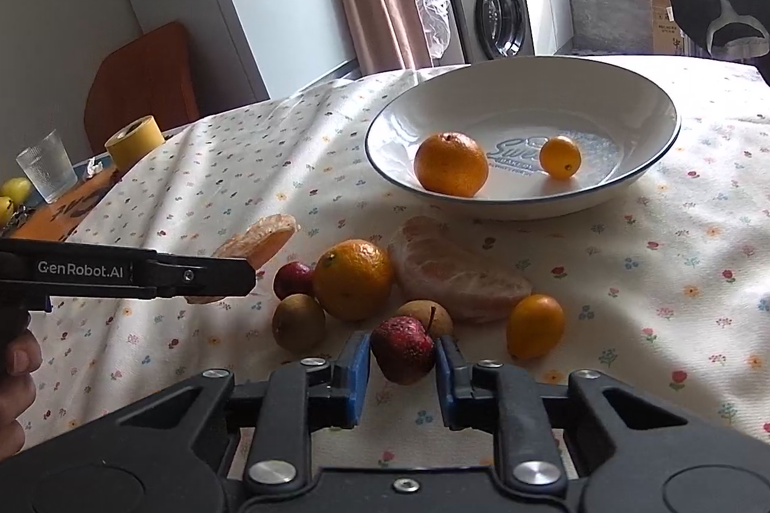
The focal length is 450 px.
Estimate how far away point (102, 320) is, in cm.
27.1
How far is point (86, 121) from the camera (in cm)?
106.3
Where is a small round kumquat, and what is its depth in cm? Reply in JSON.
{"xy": [560, 157], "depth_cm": 25.0}
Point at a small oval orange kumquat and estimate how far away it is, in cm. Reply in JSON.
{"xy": [535, 326], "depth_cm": 17.1}
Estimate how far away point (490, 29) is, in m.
1.669
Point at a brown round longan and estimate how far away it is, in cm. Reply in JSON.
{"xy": [300, 321], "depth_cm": 20.4}
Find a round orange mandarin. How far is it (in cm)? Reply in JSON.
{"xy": [352, 280], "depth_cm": 20.4}
